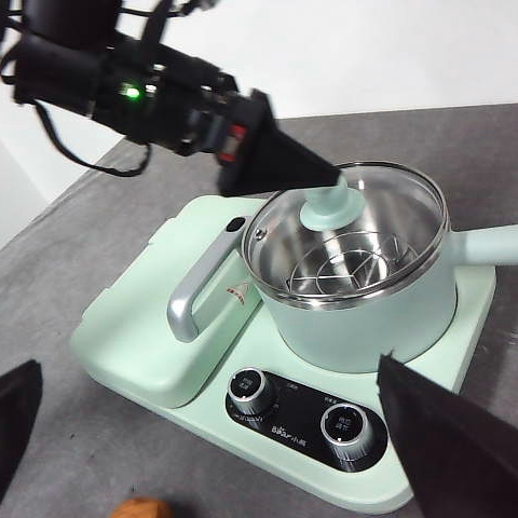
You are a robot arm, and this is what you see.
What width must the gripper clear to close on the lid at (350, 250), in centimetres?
8.6 cm, roughly.
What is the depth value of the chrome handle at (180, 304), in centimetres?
Close to 43.6 cm.
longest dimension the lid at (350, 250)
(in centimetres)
I'd say 15.3 cm.
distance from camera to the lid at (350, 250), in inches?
Close to 15.0 in.
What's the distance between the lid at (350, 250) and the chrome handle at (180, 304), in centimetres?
It's about 15.4 cm.
